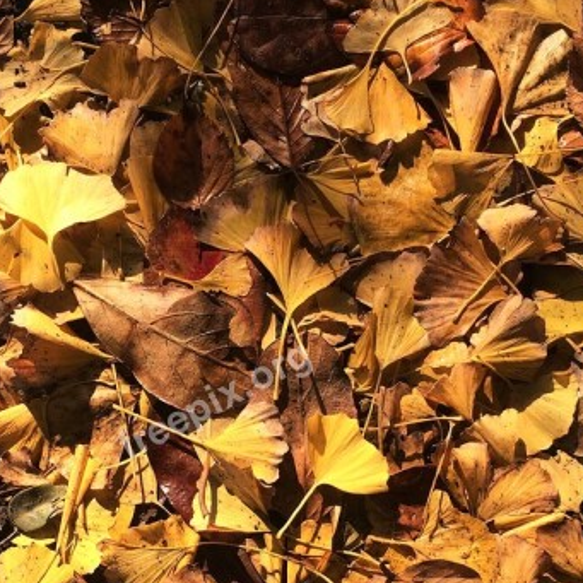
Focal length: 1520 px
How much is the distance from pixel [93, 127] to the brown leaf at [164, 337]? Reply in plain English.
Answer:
The 3D distance between pixel [93, 127] and the brown leaf at [164, 337] comes to 3.8 inches.
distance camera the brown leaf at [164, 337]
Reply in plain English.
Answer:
By my estimate, the brown leaf at [164, 337] is 24.6 inches from the camera.
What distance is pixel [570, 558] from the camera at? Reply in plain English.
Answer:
Looking through the camera, pixel [570, 558] is about 24.1 inches away.
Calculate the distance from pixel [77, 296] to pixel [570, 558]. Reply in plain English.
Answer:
The straight-line distance between pixel [77, 296] and pixel [570, 558] is 9.0 inches.
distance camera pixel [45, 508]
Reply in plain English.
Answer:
Pixel [45, 508] appears at a camera distance of 25.0 inches.
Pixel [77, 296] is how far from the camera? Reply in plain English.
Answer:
Pixel [77, 296] lies at roughly 24.7 inches from the camera.
